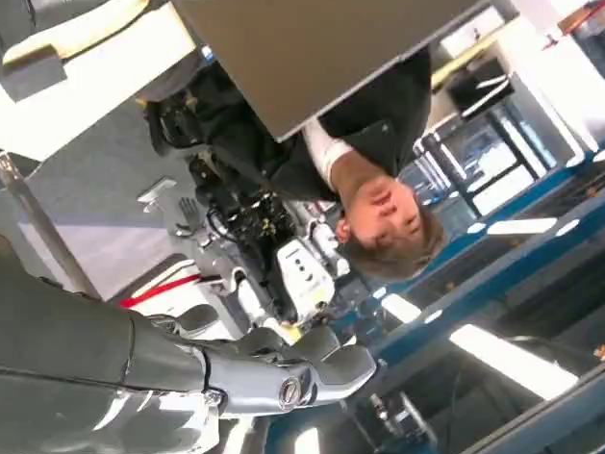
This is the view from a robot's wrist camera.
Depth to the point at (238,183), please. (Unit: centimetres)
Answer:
220.4cm.
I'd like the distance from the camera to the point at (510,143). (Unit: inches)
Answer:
220.8in.
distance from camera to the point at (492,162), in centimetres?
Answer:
560.5cm.
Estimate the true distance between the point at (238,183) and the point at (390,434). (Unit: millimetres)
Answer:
1501mm.
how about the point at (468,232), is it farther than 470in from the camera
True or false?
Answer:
False.
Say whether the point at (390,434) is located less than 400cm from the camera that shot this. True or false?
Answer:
True.
